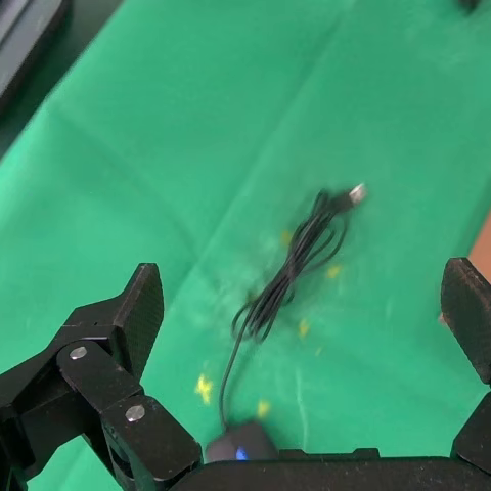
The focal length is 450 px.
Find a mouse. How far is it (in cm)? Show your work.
Location: (243, 444)
Opposite edges: (210, 442), (270, 439)
Size in the image = √((270 - 210)² + (442 - 439)²) = 60 px
Real size ≈ 5.3 cm
Depth = focal length · real size / size in the image = 450 · 5.3 / 60 = 39.8 cm
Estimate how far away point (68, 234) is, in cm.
33.4
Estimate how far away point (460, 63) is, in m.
0.444
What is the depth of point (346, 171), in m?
0.408
